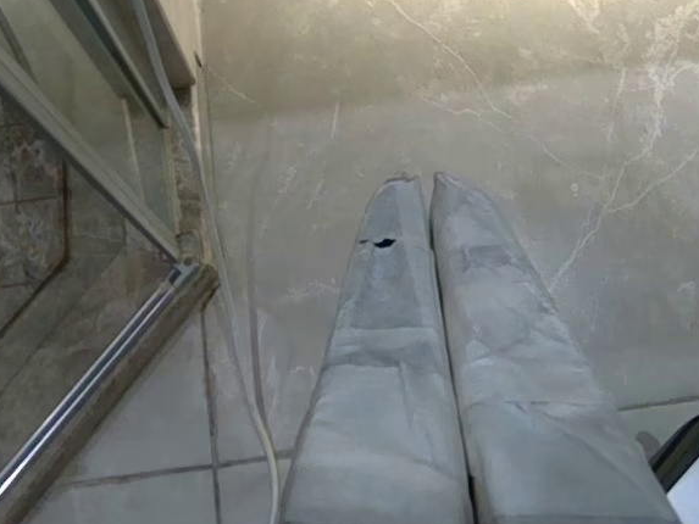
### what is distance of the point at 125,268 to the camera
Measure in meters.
0.698 m.

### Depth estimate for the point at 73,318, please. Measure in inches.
27.1 in.

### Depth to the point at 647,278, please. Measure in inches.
29.0 in.

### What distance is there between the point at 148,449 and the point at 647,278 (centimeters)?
47.5 cm.

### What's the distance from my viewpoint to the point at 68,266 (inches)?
27.9 in.

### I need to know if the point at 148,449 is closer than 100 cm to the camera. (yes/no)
Yes.

